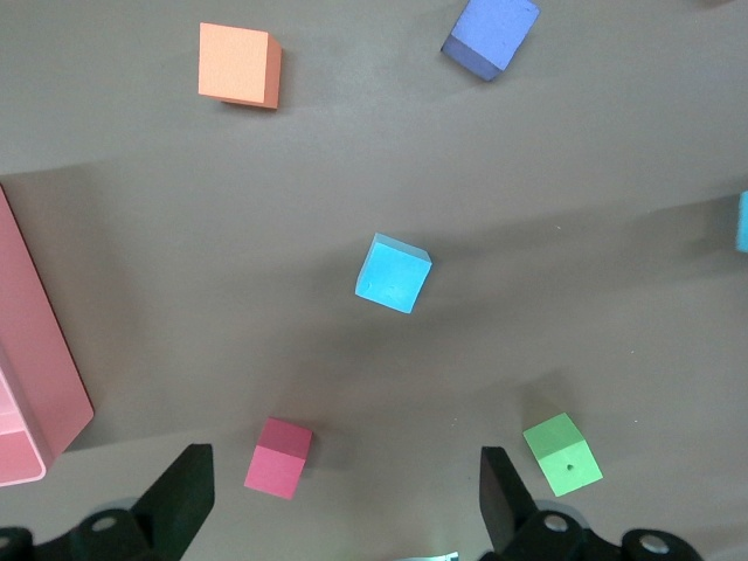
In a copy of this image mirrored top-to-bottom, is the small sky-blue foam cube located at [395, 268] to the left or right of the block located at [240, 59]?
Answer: Right
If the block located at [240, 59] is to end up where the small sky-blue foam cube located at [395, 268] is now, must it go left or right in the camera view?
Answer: Right
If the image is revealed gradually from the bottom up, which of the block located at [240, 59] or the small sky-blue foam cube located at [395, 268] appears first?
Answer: The small sky-blue foam cube
